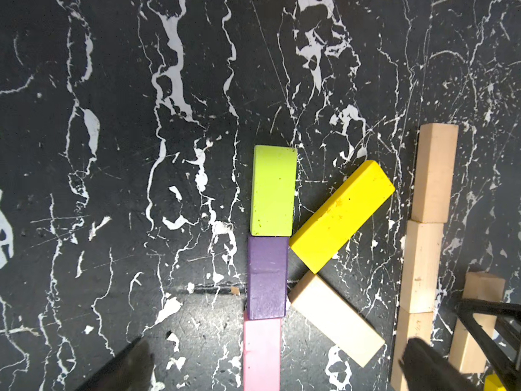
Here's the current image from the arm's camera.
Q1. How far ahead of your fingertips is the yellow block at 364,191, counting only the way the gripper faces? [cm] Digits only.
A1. 12.1

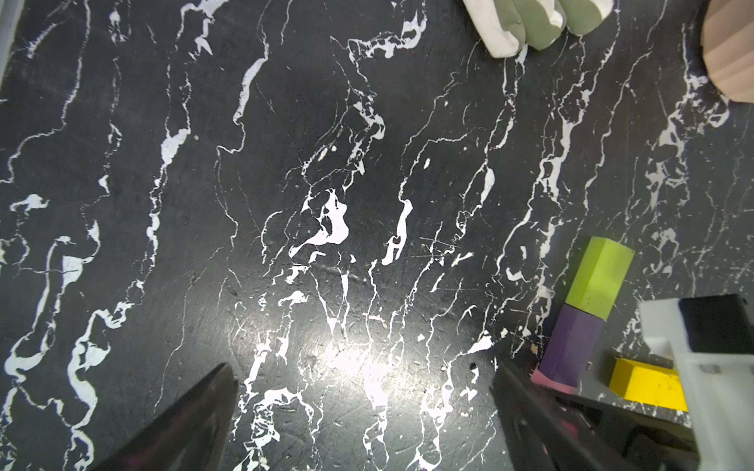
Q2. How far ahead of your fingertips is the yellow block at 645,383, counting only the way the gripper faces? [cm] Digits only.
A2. 8.9

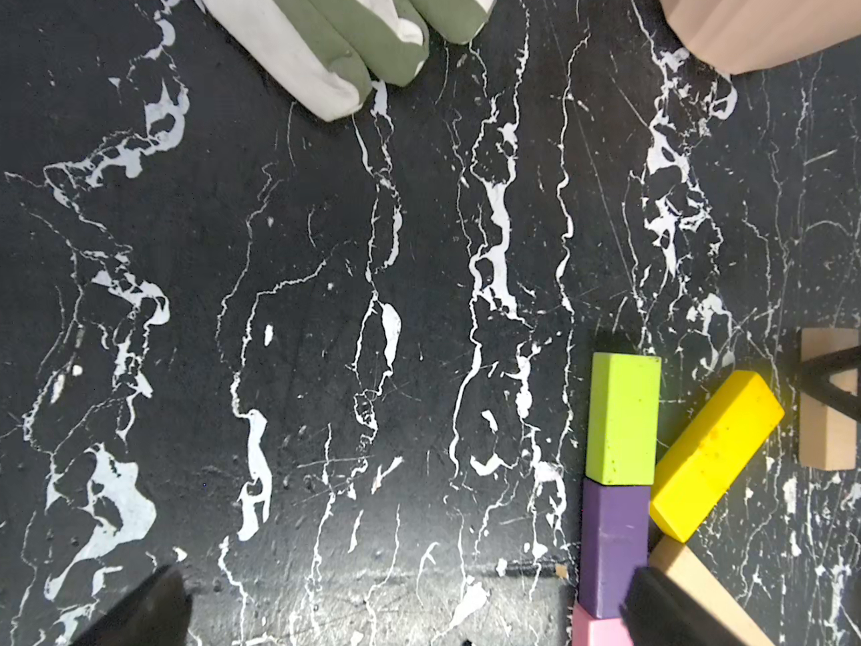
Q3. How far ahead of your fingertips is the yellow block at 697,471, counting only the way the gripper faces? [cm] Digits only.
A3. 11.6

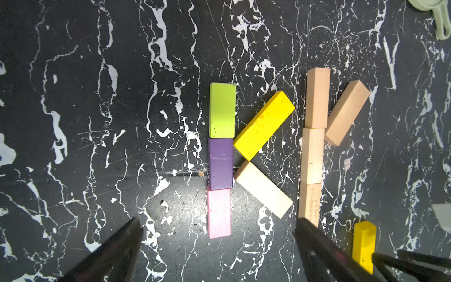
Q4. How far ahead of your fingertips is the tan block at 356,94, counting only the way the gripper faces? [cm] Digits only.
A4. 16.5

